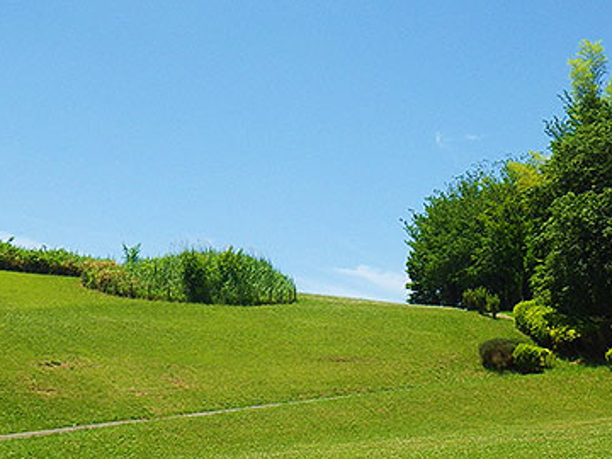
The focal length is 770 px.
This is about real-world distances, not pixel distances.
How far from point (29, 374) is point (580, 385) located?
860 inches

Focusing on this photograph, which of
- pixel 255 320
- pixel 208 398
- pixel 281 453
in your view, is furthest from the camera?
pixel 255 320

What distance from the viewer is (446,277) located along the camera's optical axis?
233 ft

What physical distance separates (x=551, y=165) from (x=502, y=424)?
17728 mm

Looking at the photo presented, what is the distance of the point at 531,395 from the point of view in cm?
2951

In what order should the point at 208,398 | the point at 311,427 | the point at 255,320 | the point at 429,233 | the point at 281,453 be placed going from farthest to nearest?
1. the point at 429,233
2. the point at 255,320
3. the point at 208,398
4. the point at 311,427
5. the point at 281,453

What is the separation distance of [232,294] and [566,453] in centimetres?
3355

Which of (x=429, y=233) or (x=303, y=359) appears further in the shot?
(x=429, y=233)

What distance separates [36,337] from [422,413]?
18.5m

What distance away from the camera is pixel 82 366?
32.6m

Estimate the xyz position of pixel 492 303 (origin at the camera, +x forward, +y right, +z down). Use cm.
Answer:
(5052, 1260, 501)

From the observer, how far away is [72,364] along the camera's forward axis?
3260cm

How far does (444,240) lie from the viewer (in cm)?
7102

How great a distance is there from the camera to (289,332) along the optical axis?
4147 cm

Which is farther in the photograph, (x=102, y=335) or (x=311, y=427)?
(x=102, y=335)

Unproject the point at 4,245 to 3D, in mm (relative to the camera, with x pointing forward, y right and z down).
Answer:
(59550, -22146, 1294)

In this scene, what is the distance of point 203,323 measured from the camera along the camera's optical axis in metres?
41.7

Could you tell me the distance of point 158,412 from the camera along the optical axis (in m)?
28.0

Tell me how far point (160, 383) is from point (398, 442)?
525 inches

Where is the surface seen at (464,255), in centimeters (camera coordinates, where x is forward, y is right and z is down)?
(6793, 1440, 240)

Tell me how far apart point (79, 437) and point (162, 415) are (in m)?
4.58

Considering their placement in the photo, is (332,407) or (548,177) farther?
(548,177)

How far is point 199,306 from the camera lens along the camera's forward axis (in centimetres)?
4600
